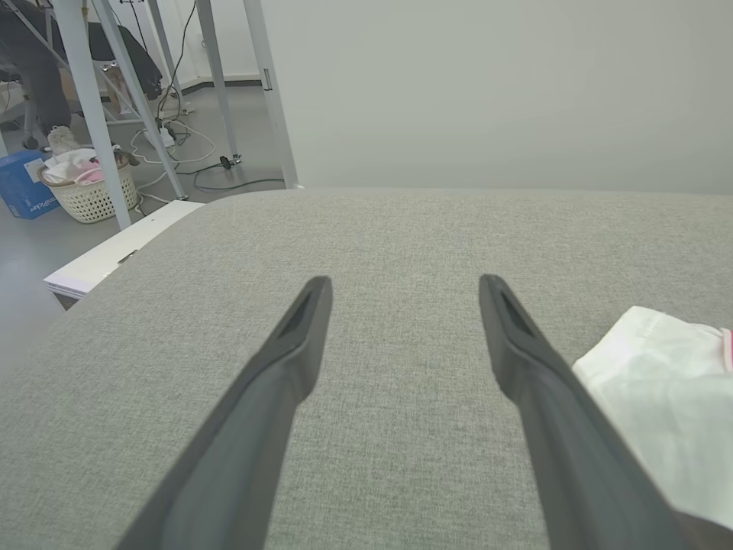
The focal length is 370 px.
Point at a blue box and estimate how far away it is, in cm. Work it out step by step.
Position in the image: (25, 193)
Opposite edges: (10, 155), (34, 217)
Apparent span = sqrt((34 - 10)**2 + (217 - 155)**2) = 66 px
Physical span ~ 21.4 cm
Depth = focal length * physical span / apparent span = 370 * 21.4 / 66 = 120.0 cm
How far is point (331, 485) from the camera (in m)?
0.176
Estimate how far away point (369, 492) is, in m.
0.172
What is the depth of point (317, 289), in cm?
9.9
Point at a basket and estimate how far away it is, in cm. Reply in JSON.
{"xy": [86, 203], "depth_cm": 115.3}
